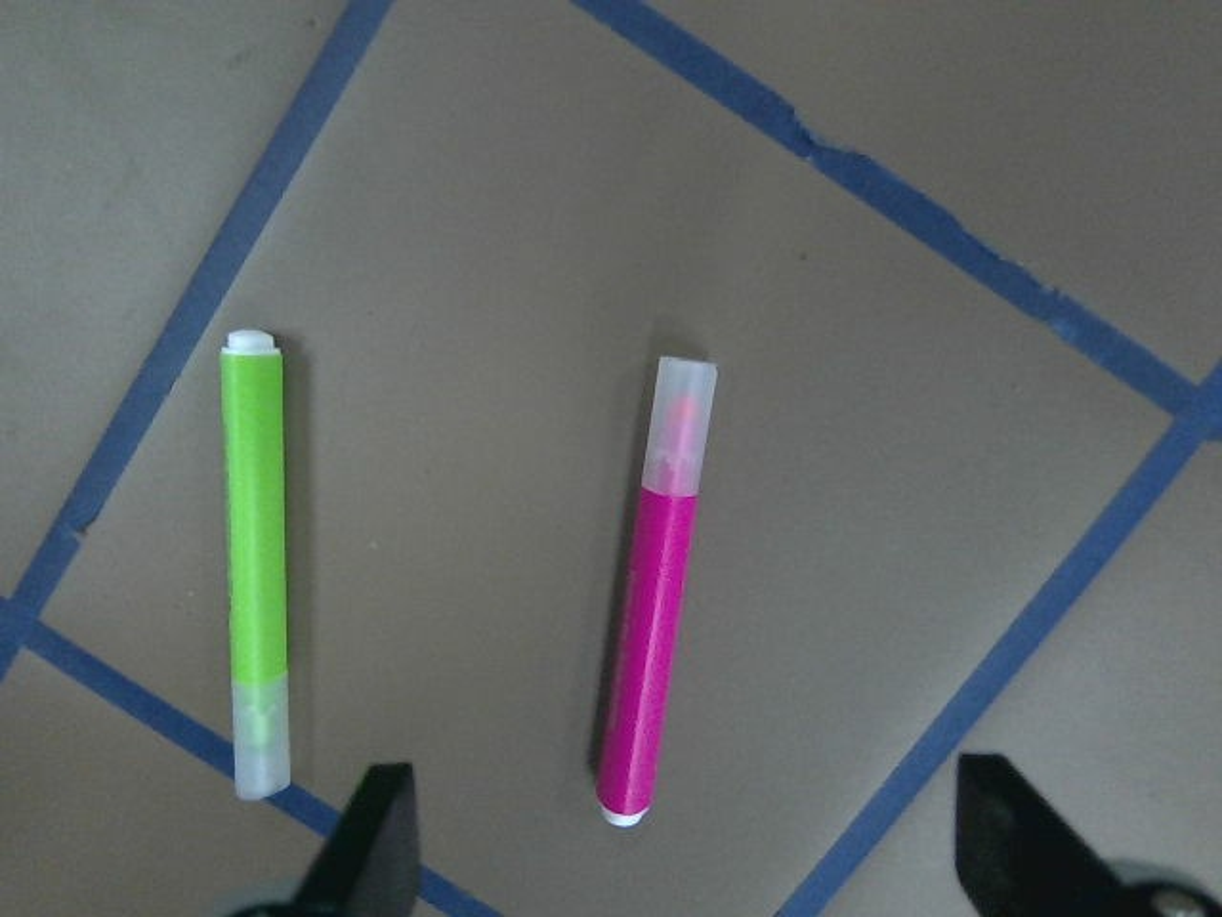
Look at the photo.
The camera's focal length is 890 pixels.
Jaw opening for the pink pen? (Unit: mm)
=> 15 millimetres
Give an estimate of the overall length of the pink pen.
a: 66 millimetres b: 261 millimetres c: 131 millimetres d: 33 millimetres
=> c
